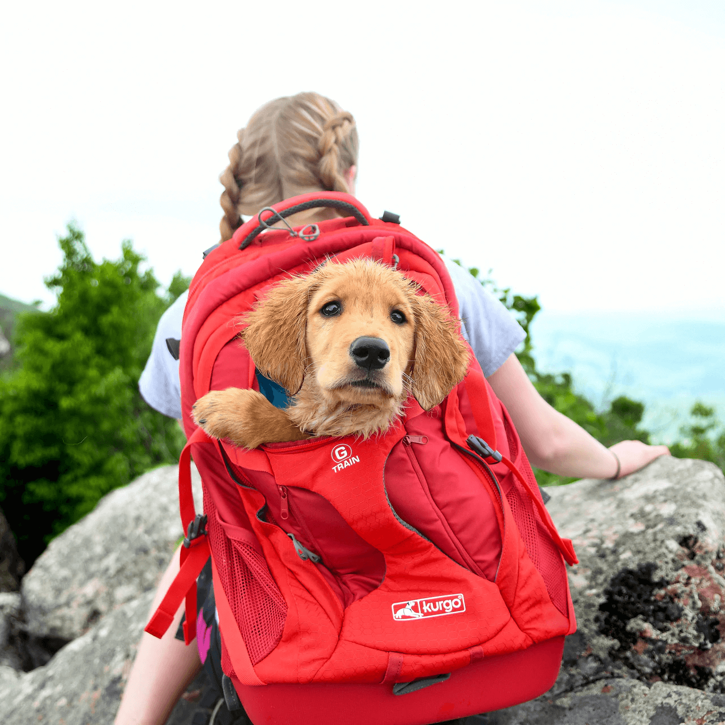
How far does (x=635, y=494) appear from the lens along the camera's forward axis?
2053mm

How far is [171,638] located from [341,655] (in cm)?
87

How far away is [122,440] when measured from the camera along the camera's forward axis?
11266 mm

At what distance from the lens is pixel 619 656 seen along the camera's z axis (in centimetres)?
164

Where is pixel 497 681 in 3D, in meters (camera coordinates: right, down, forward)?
(0.33, 0.79, 1.27)

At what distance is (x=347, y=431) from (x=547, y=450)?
983 millimetres

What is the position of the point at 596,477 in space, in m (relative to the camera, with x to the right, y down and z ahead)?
(0.96, 0.47, 2.10)

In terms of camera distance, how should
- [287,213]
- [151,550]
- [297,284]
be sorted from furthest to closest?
[151,550]
[287,213]
[297,284]

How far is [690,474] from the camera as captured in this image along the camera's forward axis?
1995 mm

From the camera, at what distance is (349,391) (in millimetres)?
1071

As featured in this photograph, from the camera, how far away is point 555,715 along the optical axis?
154 cm

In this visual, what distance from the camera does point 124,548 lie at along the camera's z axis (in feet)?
14.4

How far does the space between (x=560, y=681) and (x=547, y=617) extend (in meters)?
0.54

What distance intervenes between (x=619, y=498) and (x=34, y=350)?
11.6m

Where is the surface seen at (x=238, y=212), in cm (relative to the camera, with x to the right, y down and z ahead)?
(-44, -53, 182)

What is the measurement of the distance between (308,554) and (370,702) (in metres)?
0.37

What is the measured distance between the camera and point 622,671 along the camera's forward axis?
1.61m

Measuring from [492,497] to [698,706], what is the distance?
84 centimetres

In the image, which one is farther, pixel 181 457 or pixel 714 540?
pixel 714 540

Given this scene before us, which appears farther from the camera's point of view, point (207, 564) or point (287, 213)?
point (207, 564)

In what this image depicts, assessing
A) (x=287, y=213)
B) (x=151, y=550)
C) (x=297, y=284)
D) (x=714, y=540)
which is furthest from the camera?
(x=151, y=550)

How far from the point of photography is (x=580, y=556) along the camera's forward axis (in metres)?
1.92

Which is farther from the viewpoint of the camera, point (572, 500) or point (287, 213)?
point (572, 500)
